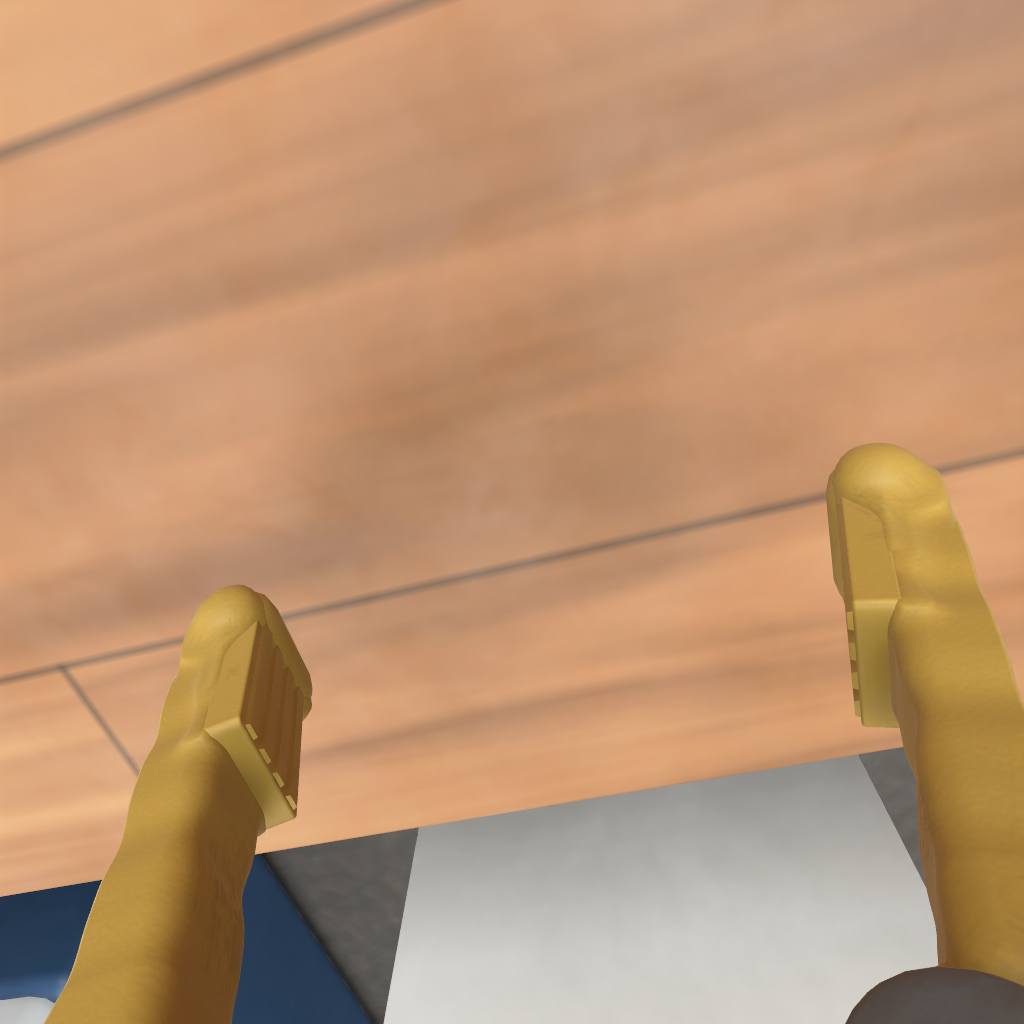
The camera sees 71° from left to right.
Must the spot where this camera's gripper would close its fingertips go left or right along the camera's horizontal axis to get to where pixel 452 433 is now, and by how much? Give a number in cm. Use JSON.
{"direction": "left", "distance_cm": 2.0}

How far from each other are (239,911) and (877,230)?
0.533 feet

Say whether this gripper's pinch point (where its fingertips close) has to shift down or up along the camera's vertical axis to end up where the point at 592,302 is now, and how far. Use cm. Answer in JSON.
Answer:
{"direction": "up", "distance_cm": 5.8}

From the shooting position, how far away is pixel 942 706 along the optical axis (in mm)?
75

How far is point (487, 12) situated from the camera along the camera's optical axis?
0.130 m

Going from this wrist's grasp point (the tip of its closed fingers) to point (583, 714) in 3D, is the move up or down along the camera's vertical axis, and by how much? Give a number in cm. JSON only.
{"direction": "down", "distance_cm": 4.6}

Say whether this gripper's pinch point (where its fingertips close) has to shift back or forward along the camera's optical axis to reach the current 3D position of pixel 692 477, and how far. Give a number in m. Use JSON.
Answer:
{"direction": "forward", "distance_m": 0.036}

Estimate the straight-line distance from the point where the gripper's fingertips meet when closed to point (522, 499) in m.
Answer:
0.044

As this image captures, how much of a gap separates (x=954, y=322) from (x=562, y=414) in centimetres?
8.5

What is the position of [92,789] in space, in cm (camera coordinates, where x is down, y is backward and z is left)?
(8.9, -23.0, 13.5)

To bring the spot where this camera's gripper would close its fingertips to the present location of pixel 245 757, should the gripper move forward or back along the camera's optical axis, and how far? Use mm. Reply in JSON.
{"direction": "back", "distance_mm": 29}

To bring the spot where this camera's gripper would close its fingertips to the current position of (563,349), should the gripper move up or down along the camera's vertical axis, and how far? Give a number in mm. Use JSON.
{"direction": "up", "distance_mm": 49}

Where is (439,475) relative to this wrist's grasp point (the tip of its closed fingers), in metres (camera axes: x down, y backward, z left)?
(-0.022, -0.038, 0.024)

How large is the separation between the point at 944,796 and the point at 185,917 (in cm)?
8.0

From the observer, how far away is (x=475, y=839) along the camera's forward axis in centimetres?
83.6

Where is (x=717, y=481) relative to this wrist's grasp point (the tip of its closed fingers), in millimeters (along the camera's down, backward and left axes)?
(-20, -36, -43)

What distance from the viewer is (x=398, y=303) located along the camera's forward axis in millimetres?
154

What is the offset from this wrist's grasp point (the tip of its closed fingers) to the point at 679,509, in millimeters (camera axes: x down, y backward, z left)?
(-14, -40, -35)

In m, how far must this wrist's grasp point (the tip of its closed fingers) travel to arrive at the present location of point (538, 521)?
0.044

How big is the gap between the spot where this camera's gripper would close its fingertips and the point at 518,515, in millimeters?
44
